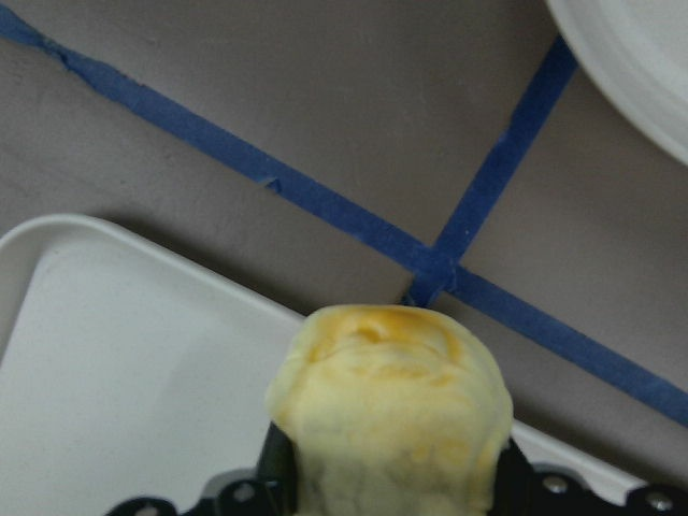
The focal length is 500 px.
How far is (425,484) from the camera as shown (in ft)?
0.402

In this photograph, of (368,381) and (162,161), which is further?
(162,161)

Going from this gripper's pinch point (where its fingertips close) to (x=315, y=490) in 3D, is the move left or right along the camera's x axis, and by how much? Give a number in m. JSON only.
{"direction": "left", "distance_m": 0.020}

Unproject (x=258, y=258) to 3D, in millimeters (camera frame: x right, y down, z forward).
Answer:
(-29, 0, 168)

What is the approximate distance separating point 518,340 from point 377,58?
10.1 cm

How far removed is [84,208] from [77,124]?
0.028 metres

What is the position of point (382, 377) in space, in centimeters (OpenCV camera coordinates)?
(0.9, 3.0, 12.6)

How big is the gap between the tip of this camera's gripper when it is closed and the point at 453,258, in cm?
6.2

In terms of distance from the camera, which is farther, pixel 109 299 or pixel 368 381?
pixel 109 299

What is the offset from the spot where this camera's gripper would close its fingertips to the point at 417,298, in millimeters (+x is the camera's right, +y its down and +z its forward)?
(12, -44, 5)

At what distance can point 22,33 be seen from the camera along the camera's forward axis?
0.537 feet

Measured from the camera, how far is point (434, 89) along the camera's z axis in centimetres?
15.6

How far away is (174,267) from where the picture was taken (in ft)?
0.551

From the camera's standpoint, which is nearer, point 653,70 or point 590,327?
point 653,70

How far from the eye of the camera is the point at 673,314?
160 mm

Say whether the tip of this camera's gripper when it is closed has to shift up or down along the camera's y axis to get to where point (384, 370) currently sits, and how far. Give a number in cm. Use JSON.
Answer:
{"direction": "up", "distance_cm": 2.9}

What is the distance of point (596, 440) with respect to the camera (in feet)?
0.548

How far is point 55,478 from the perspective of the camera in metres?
0.184

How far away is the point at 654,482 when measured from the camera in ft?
0.550

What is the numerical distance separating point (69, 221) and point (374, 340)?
0.351 feet

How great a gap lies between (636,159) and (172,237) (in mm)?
151

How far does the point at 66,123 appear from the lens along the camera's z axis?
0.546 ft

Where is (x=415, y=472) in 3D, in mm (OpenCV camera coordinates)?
(17, 53, 123)

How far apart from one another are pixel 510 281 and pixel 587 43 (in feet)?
0.236

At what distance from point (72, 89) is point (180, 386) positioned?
0.106 metres
